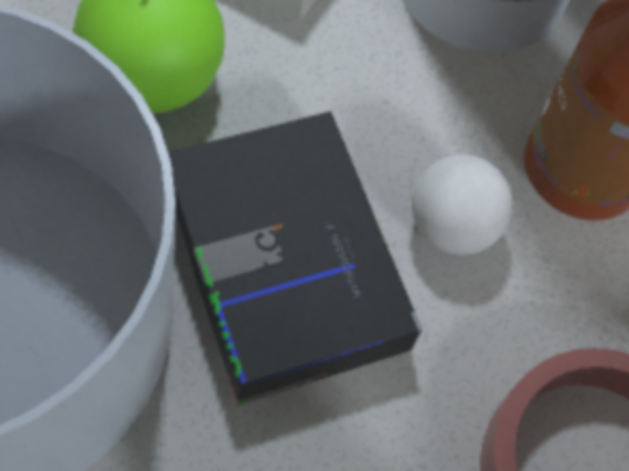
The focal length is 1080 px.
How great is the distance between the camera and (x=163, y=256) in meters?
0.36

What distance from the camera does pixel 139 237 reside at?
458 mm

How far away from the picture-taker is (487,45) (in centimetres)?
51.7

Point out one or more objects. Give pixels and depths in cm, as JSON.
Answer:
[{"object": "box", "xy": [288, 256], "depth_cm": 43.6}]

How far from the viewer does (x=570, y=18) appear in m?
0.54

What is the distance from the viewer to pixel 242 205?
44.4 centimetres
